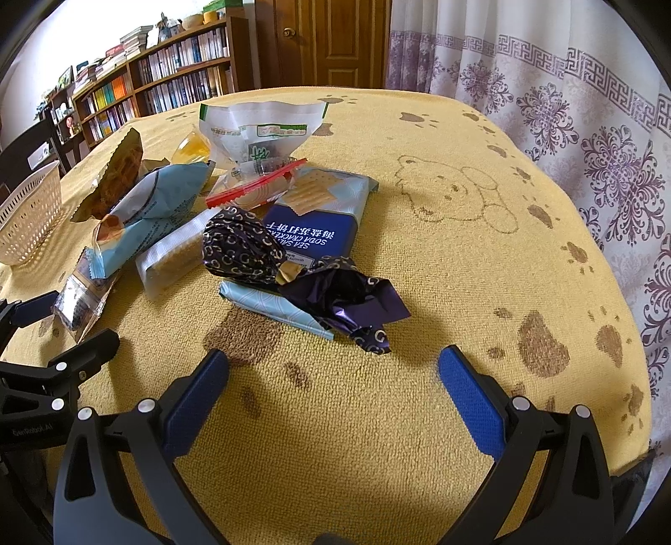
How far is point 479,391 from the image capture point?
7.2 cm

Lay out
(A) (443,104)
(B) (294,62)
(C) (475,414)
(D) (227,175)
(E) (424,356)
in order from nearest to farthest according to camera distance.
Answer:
(C) (475,414) < (E) (424,356) < (D) (227,175) < (A) (443,104) < (B) (294,62)

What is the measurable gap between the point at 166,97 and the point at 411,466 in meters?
2.02

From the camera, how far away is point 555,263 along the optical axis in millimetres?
144

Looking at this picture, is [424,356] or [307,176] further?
[307,176]

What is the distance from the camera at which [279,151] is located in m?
0.15

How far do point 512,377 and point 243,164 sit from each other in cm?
19.0

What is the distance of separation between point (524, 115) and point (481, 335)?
21.30 inches

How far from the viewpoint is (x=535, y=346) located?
0.11 metres

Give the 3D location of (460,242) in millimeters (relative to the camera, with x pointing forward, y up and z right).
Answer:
(155, 23, 84)

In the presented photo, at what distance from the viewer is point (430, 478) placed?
77mm

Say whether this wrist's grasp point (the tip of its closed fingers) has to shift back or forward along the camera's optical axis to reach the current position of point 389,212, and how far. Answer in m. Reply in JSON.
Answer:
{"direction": "forward", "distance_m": 0.042}

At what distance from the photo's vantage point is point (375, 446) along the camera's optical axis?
0.289 ft

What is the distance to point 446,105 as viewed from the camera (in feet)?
1.18

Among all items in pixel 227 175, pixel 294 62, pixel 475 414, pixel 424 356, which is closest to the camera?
pixel 475 414

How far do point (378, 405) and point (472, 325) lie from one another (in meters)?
0.06

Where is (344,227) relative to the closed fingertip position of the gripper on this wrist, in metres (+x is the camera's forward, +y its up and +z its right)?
(0.010, 0.063, 0.005)

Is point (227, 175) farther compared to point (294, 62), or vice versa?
point (294, 62)

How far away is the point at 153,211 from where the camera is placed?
13.4 centimetres

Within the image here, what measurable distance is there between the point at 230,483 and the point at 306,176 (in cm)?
18.4

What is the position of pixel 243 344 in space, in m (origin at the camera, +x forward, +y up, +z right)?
(0.116, -0.033, -0.044)

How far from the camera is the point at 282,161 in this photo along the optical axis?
5.43 inches

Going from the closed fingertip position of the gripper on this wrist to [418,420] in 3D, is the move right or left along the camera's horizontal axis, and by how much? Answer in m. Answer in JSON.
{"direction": "right", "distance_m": 0.035}

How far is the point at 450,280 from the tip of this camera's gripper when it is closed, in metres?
0.07

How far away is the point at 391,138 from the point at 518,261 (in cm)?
19.0

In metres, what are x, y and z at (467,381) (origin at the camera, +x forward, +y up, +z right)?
(0.081, -0.039, 0.050)
